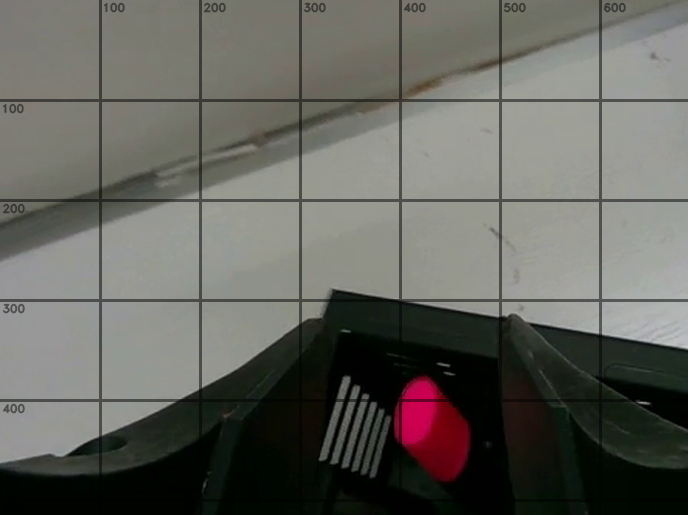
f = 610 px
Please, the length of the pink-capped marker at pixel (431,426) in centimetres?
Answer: 3.5 cm.
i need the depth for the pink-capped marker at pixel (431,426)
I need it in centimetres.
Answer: 20.3 cm.
